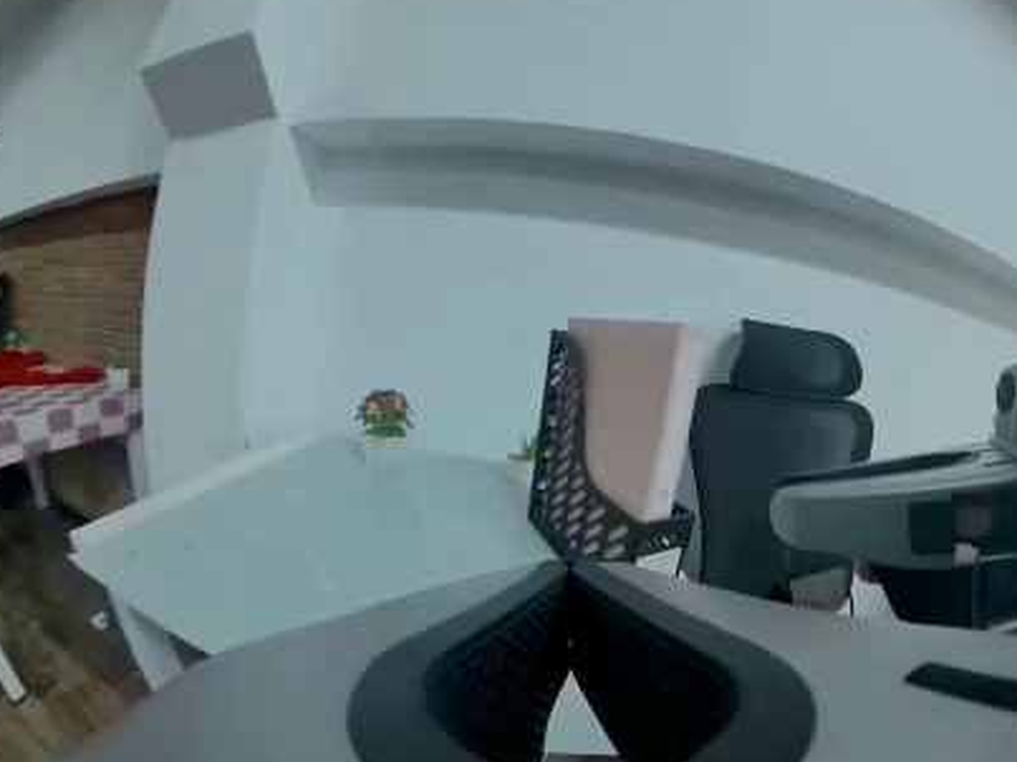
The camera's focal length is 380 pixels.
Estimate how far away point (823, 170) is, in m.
0.69
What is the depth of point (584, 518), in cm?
46.0
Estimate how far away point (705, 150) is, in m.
0.69
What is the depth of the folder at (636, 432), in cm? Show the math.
Real span ≈ 20.5 cm
Edges: (632, 515), (642, 323)
Span in pixels = sqrt((642 - 632)^2 + (515 - 323)^2) = 192 px
Distance = focal length * real span / span in pixels = 380 * 20.5 / 192 = 40.6 cm
